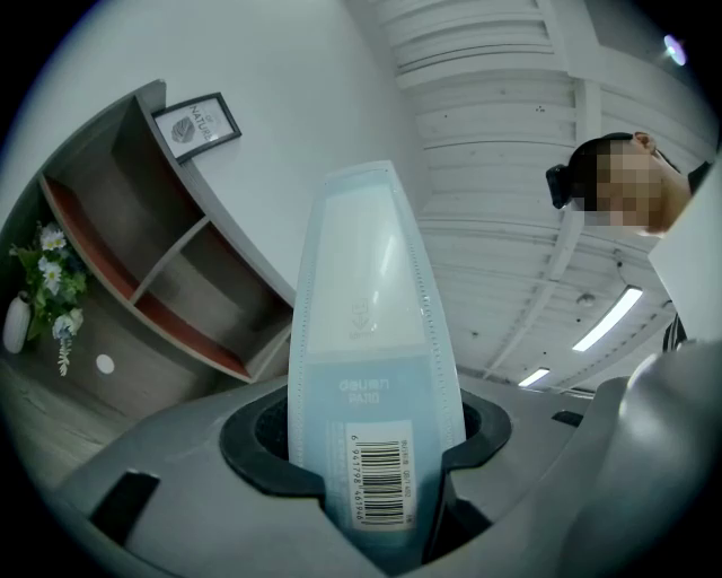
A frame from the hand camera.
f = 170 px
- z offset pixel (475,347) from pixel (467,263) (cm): 121.3
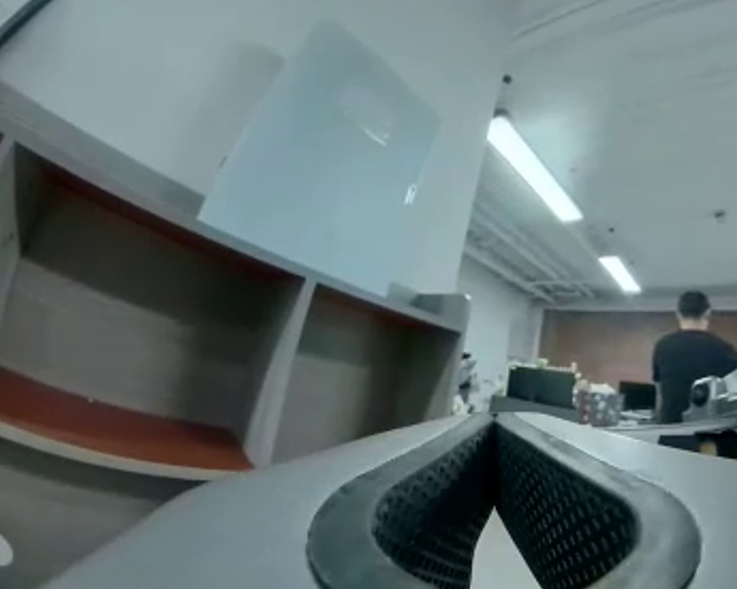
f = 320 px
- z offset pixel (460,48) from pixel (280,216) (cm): 29.8
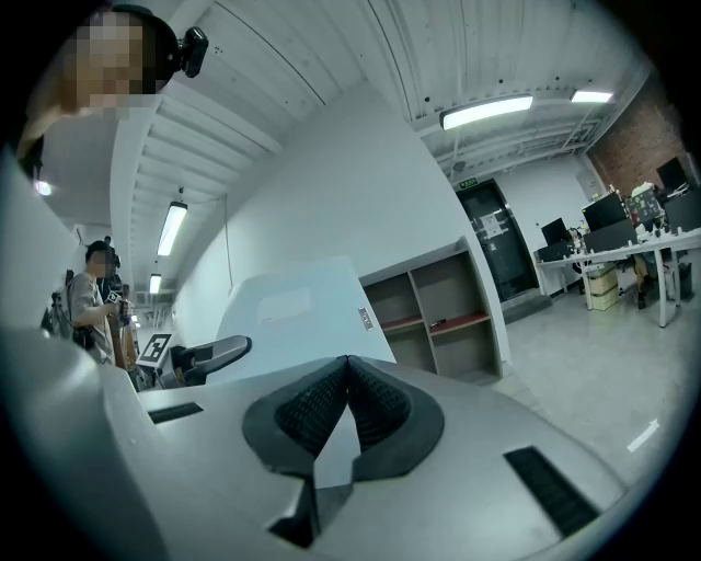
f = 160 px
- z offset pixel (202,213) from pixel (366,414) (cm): 163.1
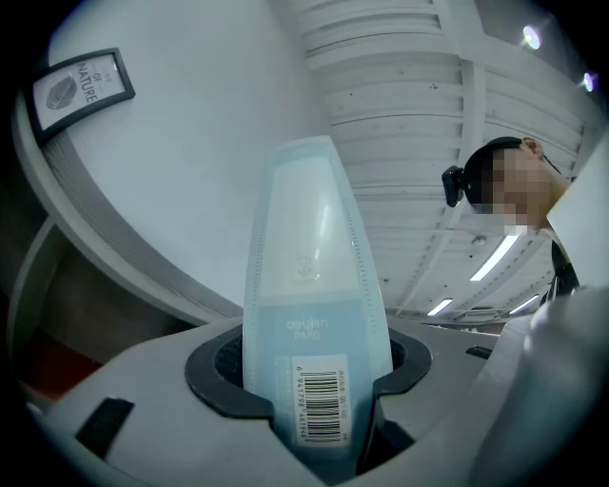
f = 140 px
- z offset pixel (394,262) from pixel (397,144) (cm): 130.0
